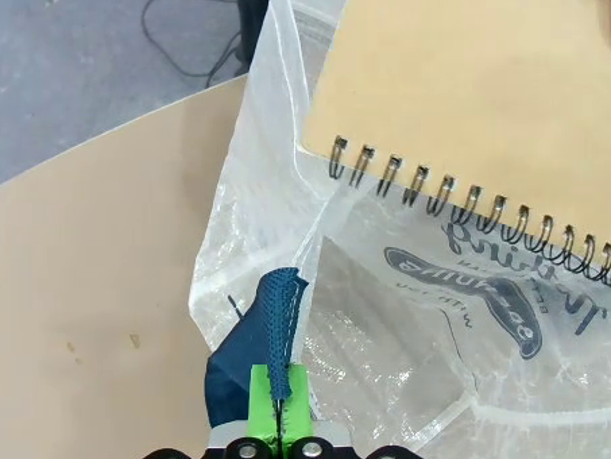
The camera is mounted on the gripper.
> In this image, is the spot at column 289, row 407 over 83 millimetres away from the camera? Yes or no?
Yes
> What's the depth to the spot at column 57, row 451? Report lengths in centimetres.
36.3
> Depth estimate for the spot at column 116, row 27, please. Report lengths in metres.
1.392
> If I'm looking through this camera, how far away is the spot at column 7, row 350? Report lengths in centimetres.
37.6
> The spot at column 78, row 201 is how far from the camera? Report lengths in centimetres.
42.2
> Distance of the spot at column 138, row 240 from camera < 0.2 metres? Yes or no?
No
